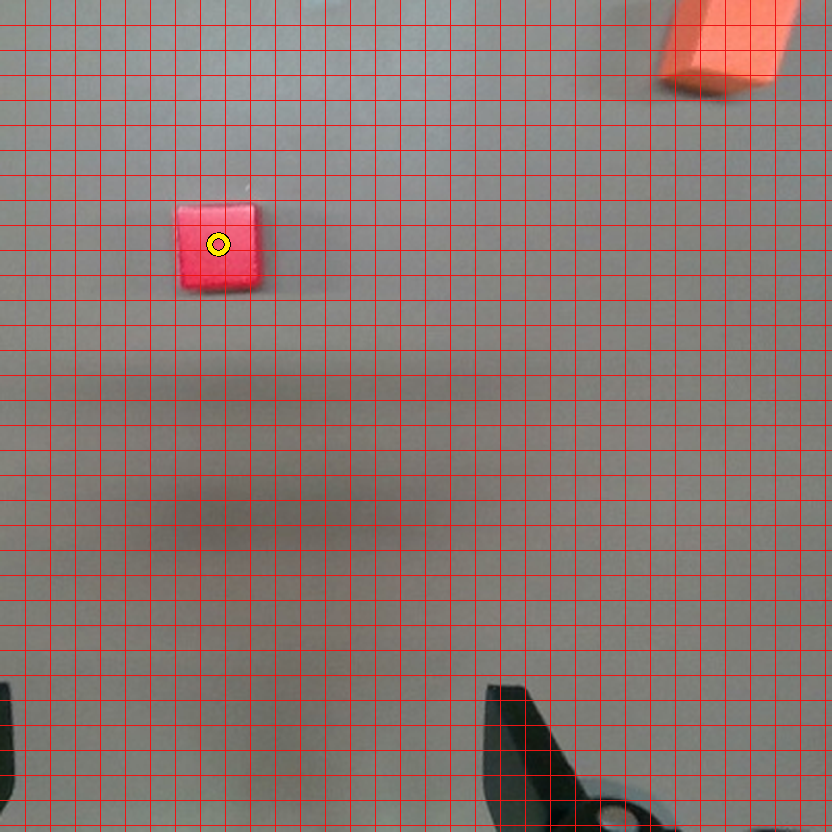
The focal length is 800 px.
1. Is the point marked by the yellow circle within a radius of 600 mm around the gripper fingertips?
yes
